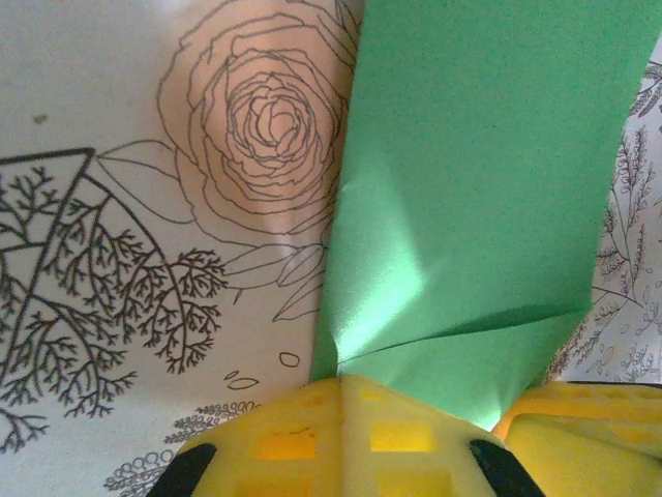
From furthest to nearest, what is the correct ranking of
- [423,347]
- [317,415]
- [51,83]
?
[423,347] > [317,415] > [51,83]

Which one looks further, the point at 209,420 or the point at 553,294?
the point at 553,294

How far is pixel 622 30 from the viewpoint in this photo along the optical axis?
4.05 inches

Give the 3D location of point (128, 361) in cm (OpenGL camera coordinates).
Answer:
(-3.4, -1.9, -6.7)

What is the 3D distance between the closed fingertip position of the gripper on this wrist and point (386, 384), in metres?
0.012

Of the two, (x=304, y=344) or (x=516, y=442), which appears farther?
(x=516, y=442)

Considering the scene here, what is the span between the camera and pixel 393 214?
0.083 m

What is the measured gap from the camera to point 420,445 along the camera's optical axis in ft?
0.230

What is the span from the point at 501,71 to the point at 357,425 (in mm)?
76

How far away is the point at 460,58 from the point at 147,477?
0.101 meters

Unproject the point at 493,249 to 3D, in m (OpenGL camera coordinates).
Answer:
(0.041, 0.000, -0.104)

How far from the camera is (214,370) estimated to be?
2.98 inches

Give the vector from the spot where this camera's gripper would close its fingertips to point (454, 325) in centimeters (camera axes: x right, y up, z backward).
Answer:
(3.0, 1.4, -1.2)

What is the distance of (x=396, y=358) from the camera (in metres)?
0.098

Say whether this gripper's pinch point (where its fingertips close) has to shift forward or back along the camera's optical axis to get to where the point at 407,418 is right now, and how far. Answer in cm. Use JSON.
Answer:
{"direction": "back", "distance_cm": 2.3}

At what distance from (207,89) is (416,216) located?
4.8 cm

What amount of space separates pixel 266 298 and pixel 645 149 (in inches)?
5.30

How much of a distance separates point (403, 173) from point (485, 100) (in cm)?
2.5

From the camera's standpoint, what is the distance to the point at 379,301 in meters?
0.089

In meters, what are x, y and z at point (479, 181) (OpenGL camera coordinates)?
(0.033, 0.016, -0.093)

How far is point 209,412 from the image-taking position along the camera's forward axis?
78 millimetres

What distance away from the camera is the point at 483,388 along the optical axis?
0.392 feet

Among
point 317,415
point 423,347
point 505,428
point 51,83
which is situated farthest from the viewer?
point 505,428

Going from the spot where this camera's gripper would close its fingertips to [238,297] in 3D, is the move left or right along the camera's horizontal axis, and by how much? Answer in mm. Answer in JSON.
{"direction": "left", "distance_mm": 19}

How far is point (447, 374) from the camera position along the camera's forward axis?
0.109 meters

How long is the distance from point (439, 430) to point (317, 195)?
0.150 feet

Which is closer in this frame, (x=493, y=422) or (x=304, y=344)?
(x=304, y=344)
